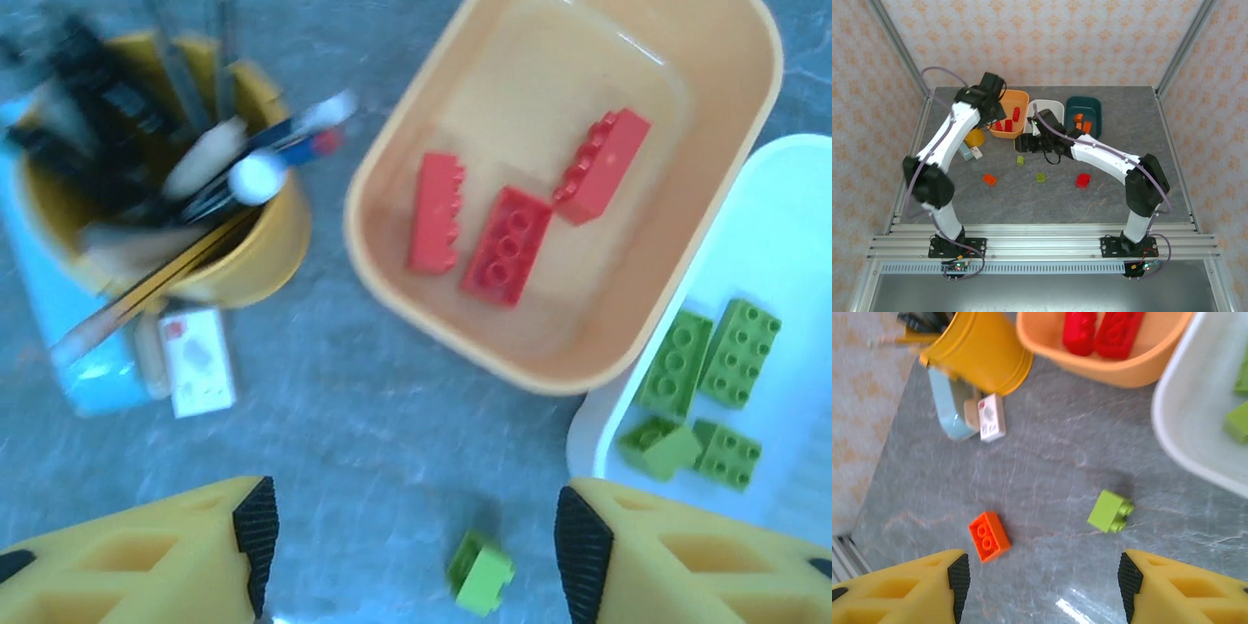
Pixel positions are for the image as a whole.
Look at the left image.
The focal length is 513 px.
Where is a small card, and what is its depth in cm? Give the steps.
Pixel: (197, 361)
Opposite edges: (188, 310), (206, 412)
Span in pixels = sqrt((206 - 188)**2 + (412 - 310)**2) = 104 px
True span ~ 5.6 cm
Distance from the camera = focal length * true span / span in pixels = 513 * 5.6 / 104 = 27.6 cm
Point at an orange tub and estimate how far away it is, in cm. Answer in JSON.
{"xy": [546, 79], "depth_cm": 31.5}
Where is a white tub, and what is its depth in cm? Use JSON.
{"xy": [793, 247], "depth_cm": 32.8}
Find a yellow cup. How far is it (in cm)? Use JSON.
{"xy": [267, 240], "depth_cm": 20.3}
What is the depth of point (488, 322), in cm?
30.5
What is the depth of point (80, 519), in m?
0.281
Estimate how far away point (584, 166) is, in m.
0.289
